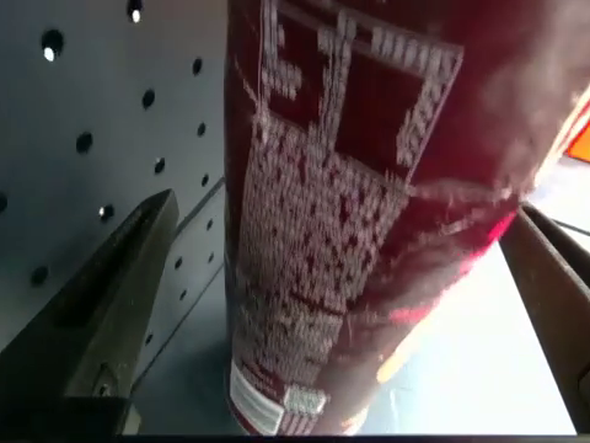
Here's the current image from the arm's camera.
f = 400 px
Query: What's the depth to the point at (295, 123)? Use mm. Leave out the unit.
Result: 62
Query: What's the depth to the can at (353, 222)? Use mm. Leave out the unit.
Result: 66
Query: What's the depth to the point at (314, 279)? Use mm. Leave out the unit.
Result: 79
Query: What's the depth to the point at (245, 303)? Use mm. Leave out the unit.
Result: 99
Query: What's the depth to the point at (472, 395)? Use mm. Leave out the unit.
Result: 182
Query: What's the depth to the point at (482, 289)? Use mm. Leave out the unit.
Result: 227
